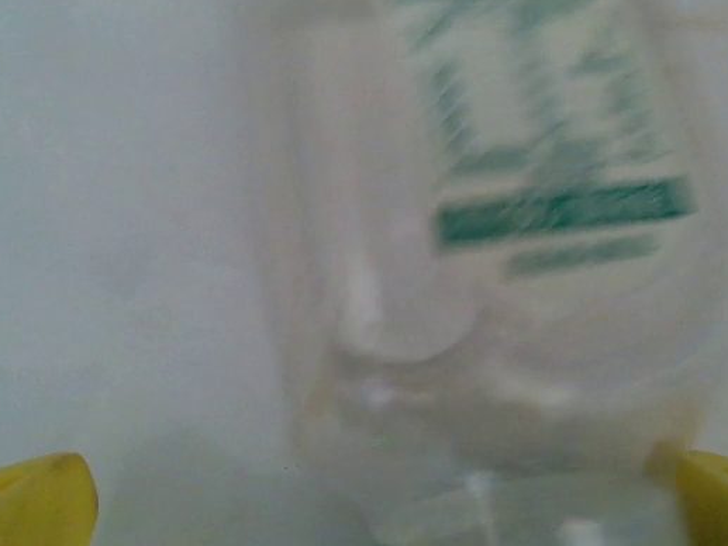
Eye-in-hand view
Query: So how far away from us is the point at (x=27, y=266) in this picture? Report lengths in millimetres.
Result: The depth is 120mm.
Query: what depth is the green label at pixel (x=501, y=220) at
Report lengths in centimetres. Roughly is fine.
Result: Its depth is about 12cm.
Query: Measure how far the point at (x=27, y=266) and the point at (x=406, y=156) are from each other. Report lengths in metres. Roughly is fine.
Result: About 0.09m apart.
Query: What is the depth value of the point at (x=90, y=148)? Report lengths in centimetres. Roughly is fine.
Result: That's 12cm.
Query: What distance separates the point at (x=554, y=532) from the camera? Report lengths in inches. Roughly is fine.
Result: Around 4in.
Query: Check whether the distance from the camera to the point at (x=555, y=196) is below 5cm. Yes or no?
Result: No.
